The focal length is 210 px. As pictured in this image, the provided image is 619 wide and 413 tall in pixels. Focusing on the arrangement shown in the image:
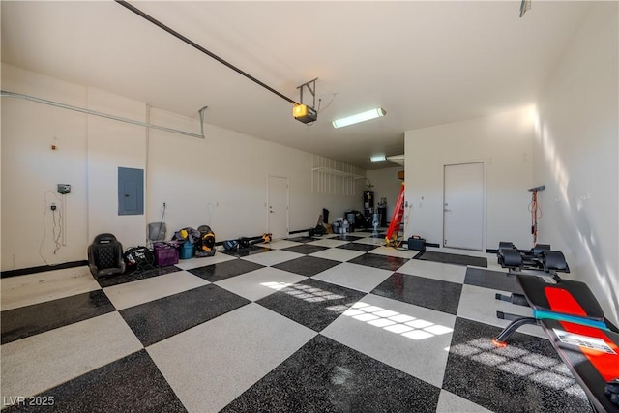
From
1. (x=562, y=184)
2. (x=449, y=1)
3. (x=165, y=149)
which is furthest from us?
(x=165, y=149)

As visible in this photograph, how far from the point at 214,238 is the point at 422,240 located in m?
5.22

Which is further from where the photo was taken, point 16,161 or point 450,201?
point 450,201

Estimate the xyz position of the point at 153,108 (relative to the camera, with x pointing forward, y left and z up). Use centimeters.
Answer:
(457, 333, 208)

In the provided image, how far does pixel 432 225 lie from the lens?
5.79 meters

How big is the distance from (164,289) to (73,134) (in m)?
3.20

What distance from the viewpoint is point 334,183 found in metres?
9.81

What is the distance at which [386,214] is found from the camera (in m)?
11.1

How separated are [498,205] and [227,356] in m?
6.17

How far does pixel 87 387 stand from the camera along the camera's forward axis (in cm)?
143

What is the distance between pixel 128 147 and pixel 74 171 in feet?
2.94

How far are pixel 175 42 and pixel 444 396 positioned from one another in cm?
438

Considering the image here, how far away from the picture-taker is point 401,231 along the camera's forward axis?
28.0ft

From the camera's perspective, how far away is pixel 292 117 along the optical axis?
5.08m

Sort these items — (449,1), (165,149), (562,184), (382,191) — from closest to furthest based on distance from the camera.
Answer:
(449,1)
(562,184)
(165,149)
(382,191)

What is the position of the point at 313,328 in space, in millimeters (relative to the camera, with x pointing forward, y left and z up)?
(2102, -43, -1194)

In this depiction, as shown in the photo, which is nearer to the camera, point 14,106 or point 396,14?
point 396,14

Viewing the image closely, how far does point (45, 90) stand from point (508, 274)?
7.65 metres

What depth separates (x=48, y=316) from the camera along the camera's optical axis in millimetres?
2322

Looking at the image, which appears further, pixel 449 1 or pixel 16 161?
pixel 16 161

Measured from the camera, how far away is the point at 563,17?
7.85 ft

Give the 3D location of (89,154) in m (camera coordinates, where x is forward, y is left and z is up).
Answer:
(3.79, 3.89, 0.92)

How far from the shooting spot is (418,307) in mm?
2520
